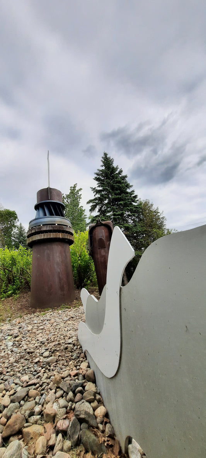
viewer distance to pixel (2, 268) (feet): 20.0
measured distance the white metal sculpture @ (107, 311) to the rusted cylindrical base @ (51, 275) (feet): 8.7
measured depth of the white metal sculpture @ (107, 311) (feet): 6.6
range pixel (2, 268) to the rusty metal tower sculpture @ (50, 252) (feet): 7.5
